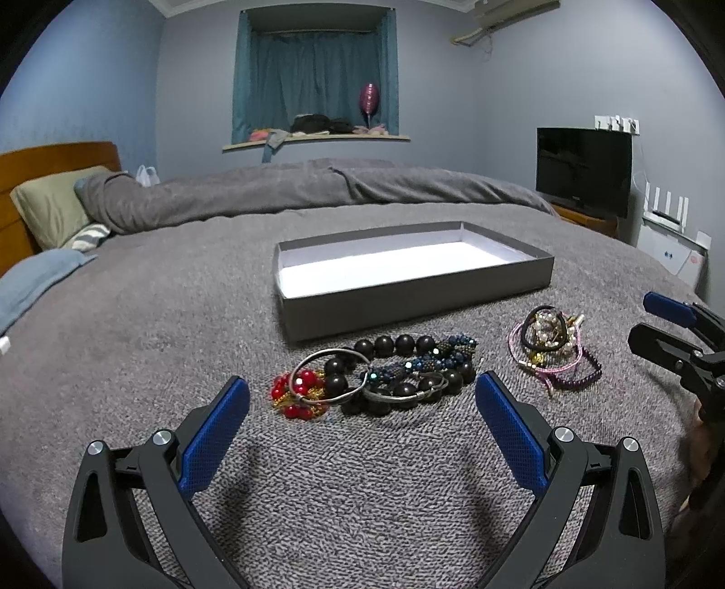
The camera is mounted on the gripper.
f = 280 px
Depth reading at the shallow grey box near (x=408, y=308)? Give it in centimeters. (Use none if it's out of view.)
Estimated at 22.0 centimetres.
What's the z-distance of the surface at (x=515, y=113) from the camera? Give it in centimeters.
Close to 162.8 centimetres.
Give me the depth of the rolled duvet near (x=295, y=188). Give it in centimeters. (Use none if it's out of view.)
Looks like 78.4 centimetres.
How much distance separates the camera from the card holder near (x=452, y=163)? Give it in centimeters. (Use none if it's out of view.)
none
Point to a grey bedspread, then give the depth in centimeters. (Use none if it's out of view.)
(x=136, y=326), 23.6 centimetres
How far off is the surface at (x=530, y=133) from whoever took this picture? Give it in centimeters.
It's 155.5 centimetres away.
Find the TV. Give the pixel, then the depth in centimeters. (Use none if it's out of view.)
(x=585, y=170), 103.2 centimetres
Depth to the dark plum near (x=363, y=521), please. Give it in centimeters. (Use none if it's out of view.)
none
